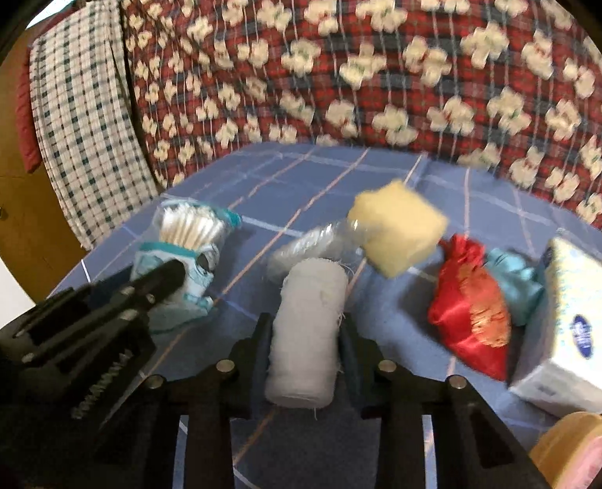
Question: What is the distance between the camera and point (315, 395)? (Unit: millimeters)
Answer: Roughly 84 mm.

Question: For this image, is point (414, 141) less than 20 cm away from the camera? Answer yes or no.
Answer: No.

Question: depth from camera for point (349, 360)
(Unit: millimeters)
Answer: Roughly 83 mm.

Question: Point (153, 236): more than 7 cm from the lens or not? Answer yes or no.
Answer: Yes.

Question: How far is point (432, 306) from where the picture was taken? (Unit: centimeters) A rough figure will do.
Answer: Roughly 10 cm.

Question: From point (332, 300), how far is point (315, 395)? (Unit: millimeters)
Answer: Roughly 48 mm.

